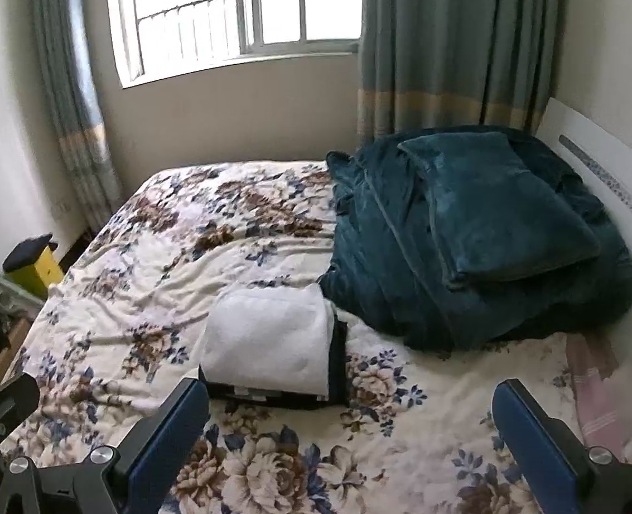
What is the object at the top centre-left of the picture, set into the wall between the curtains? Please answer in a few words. A window
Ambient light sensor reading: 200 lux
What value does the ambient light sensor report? The ambient light sensor reports 200 lux.
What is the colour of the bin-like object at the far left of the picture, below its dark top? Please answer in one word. Yellow
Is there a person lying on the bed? No, there is no person lying on the bed.
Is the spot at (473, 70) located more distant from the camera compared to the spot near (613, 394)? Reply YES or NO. YES
